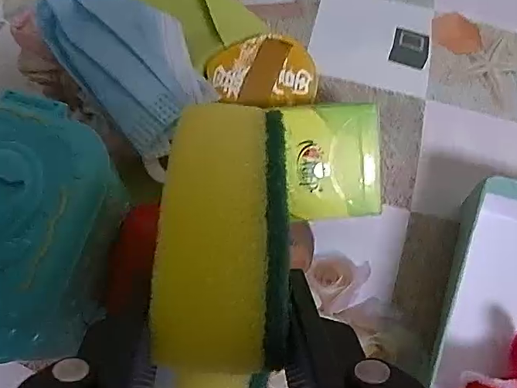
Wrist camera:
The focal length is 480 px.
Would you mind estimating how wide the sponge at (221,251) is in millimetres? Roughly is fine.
30mm
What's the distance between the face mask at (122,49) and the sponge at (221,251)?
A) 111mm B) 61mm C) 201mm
A)
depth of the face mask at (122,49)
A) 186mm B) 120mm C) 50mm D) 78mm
A)
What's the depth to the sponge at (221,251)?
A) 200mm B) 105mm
B)
